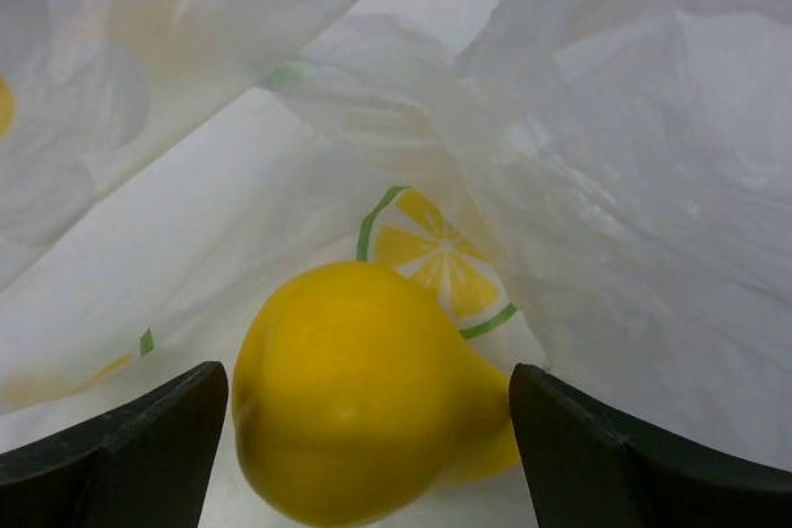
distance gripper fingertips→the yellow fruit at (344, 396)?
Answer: 0.03 meters.
